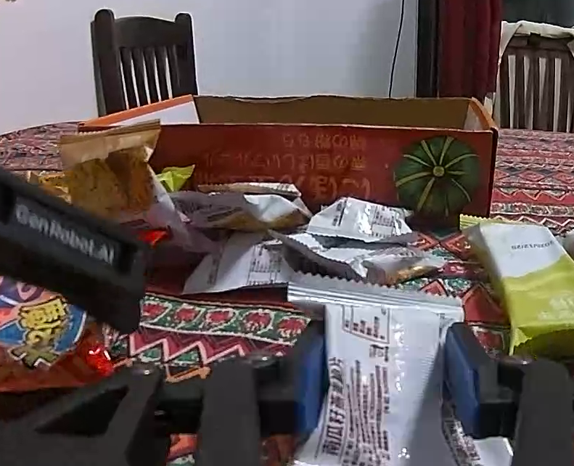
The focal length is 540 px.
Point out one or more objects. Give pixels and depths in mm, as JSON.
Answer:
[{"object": "white snack packet", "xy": [379, 379], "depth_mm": 123}]

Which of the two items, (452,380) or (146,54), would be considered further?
(146,54)

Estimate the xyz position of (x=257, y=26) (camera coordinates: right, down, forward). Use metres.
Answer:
(-0.133, -0.779, 1.957)

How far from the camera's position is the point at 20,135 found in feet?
2.942

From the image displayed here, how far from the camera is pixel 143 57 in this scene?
4.115ft

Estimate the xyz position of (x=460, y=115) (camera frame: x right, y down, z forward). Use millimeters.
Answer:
(184, -127, 550)

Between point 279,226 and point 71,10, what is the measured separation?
0.956 meters

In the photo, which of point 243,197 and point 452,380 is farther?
point 243,197

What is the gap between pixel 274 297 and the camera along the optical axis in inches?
11.11

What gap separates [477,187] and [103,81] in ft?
3.288

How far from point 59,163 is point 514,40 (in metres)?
1.525

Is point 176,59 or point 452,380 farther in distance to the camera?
point 176,59

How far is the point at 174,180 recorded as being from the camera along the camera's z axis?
36.4 cm

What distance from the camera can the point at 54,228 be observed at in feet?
0.491

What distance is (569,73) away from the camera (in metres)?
1.579

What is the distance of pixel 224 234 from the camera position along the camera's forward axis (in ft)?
1.043

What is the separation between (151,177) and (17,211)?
0.451ft

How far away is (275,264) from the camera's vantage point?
0.293 metres
